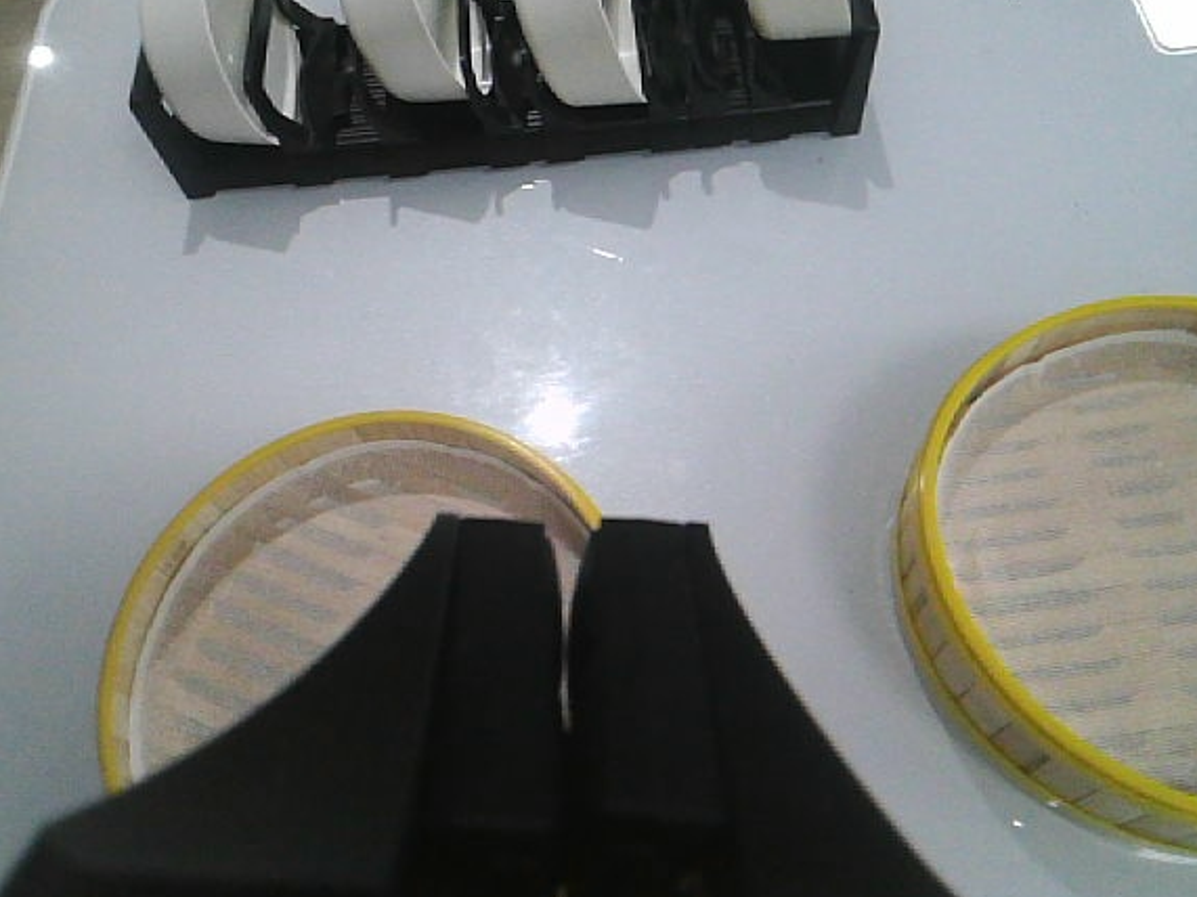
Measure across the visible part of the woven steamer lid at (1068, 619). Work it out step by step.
Actual size: about 20.2 cm
Edge pixels: (1068, 313), (1068, 807)
Size in pixels = 807 - 313 = 494 px
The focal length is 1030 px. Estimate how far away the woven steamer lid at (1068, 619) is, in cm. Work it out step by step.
Depth = focal length * actual size / size in pixels = 1030 * 20.2 / 494 = 42.1 cm
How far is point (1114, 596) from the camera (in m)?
0.423
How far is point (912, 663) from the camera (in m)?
0.447
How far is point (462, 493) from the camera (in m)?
0.481
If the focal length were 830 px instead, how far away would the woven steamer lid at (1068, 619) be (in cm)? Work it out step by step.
Depth = focal length * actual size / size in pixels = 830 * 20.2 / 494 = 33.9 cm
